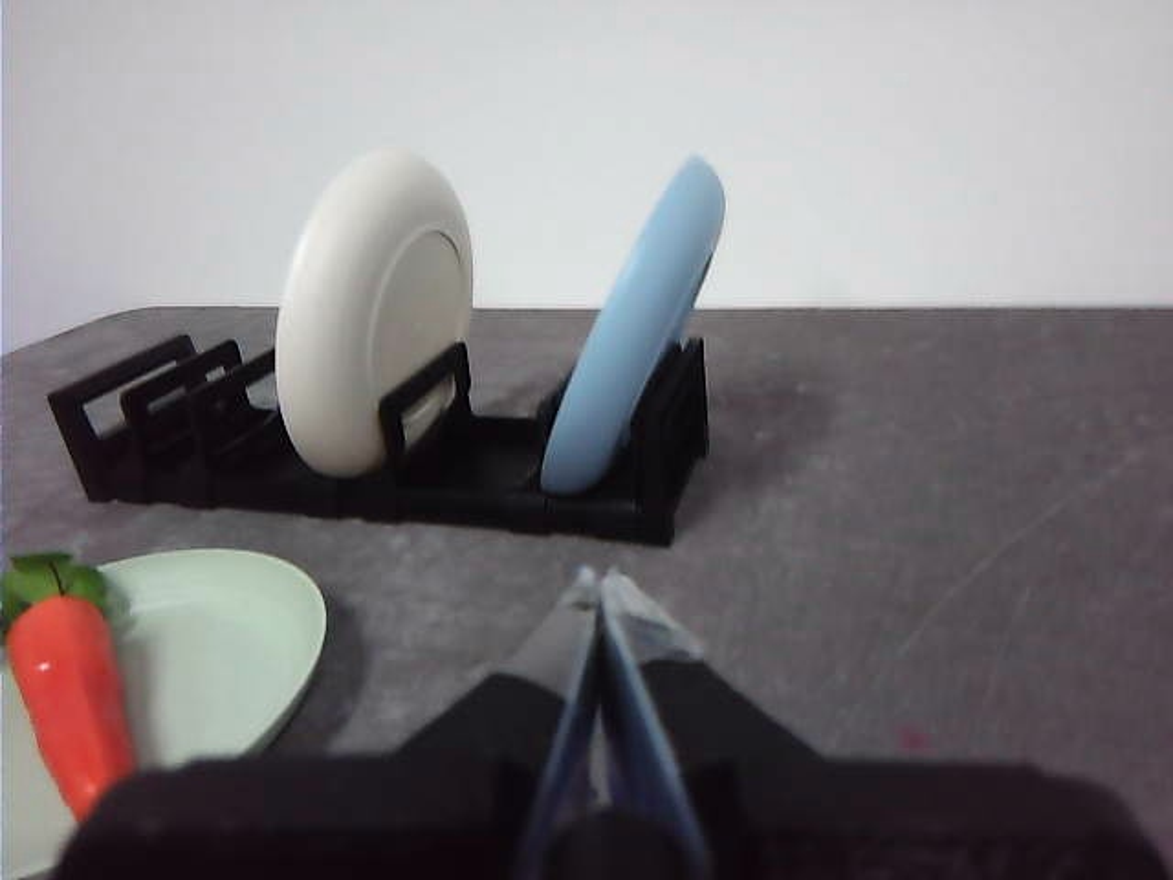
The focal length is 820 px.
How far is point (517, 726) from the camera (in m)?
0.085
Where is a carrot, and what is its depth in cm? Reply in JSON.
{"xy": [59, 642], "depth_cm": 35.3}
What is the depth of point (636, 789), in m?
0.096
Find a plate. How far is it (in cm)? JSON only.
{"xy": [376, 301], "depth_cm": 43.2}
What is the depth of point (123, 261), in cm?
96.7
